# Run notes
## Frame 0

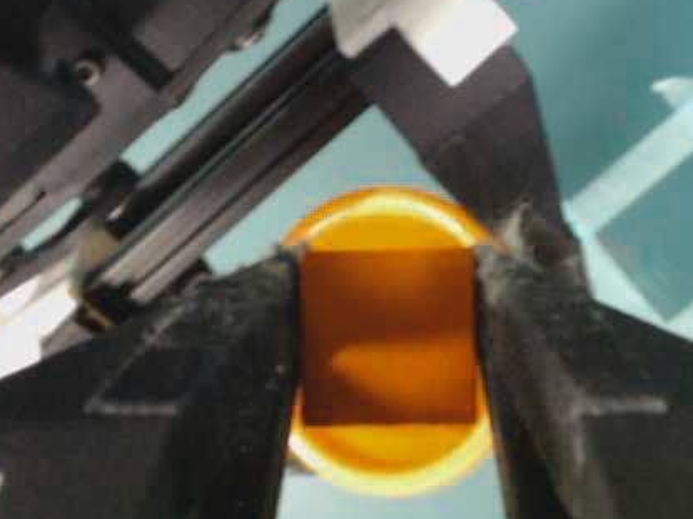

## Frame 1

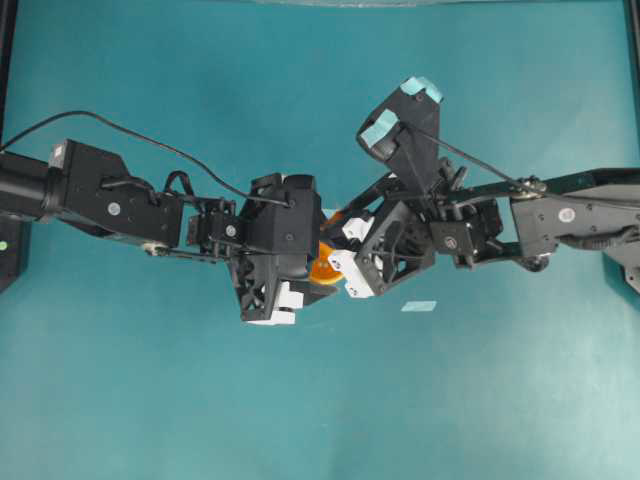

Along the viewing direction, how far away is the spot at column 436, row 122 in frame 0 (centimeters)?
Around 17.0cm.
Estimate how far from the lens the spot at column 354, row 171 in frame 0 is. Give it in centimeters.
Around 31.5cm.
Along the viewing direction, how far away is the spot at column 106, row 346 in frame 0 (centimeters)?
Around 11.2cm.
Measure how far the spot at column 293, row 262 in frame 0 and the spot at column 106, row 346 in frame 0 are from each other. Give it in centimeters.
Around 4.4cm.
